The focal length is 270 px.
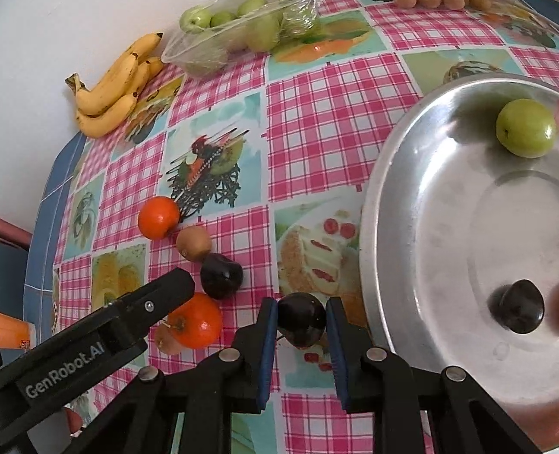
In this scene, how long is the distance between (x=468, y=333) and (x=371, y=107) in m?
0.164

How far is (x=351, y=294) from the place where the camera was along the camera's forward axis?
0.465 ft

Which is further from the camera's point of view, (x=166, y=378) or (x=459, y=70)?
(x=459, y=70)

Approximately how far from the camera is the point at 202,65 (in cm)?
24.6

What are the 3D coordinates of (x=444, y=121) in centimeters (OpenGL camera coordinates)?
(9.8, 6.6, -12.9)

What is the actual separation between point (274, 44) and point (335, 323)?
273mm

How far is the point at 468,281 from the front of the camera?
4.54 inches

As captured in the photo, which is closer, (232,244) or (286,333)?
(286,333)

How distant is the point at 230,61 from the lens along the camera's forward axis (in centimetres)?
25.4

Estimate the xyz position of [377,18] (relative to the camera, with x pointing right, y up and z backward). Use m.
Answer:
(0.102, 0.231, -0.208)

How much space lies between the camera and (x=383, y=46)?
0.608ft

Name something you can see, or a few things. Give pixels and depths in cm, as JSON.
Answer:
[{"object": "metal tray", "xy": [390, 217], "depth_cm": 12.4}]

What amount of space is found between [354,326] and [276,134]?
15.7 centimetres

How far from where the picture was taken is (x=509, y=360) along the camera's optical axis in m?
0.089

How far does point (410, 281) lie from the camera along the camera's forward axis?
0.124m

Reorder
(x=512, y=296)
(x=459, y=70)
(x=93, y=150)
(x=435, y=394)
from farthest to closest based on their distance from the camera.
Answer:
(x=93, y=150), (x=459, y=70), (x=512, y=296), (x=435, y=394)

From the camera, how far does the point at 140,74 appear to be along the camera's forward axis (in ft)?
1.049

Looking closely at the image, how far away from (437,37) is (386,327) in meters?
0.252
